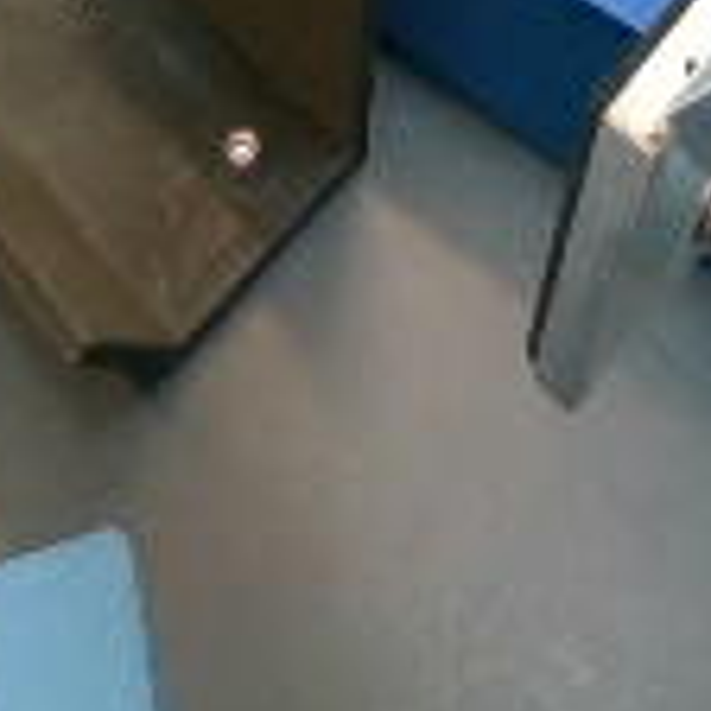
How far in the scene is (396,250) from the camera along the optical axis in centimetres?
29.2

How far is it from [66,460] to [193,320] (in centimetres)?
4.4

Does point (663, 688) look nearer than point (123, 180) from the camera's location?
Yes

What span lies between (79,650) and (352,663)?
0.11 m

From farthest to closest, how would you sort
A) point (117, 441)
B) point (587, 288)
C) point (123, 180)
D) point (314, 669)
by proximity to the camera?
point (123, 180)
point (117, 441)
point (314, 669)
point (587, 288)

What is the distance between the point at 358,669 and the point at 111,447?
7.8 cm

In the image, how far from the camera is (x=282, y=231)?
28.4cm

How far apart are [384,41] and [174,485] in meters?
0.13

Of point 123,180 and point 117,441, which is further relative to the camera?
point 123,180

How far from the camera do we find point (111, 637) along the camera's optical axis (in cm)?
13.9

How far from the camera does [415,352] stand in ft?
0.91

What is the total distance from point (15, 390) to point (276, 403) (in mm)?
71

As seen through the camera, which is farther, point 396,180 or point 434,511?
point 396,180

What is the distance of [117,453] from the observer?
26.2cm

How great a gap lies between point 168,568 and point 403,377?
74 mm

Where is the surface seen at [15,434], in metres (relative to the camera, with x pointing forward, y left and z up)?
(0.261, 0.091, -0.016)

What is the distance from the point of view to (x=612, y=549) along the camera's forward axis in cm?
25.9

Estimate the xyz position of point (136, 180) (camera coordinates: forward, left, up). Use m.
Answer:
(0.288, 0.065, 0.039)

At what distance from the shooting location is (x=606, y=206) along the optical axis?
0.399ft

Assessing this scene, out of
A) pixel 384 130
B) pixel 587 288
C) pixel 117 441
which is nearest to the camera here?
pixel 587 288

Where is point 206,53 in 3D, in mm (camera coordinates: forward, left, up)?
(309, 48, 72)

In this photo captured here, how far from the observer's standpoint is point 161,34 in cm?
31.1

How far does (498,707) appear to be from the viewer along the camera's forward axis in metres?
0.24
